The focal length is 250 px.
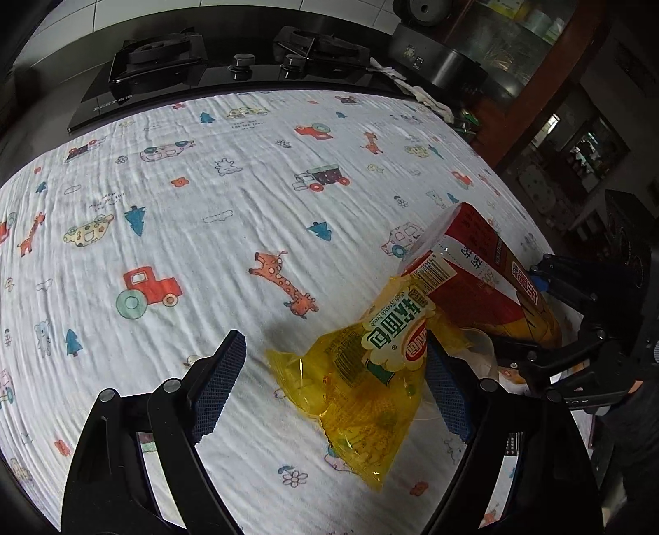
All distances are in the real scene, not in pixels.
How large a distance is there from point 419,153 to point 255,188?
0.234m

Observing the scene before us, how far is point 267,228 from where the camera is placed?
17.4cm

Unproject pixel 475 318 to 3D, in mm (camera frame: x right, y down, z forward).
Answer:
(85, 31, 131)

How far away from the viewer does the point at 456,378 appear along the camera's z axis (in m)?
0.075

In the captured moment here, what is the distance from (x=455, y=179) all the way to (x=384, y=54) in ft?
2.059

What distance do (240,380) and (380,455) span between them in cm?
9.4

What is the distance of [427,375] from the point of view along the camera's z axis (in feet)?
0.328

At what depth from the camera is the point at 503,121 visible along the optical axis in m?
0.645

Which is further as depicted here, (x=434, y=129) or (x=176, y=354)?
(x=434, y=129)

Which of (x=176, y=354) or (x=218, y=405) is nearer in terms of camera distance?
(x=218, y=405)

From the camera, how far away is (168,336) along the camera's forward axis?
0.118 meters

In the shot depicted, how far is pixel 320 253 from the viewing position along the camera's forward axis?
177mm

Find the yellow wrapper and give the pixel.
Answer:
(363,379)

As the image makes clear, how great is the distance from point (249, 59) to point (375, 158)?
321mm

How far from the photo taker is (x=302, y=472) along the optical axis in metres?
0.103

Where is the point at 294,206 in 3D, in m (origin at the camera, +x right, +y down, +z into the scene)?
(-0.029, -0.046, 0.192)

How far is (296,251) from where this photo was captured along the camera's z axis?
0.564 feet
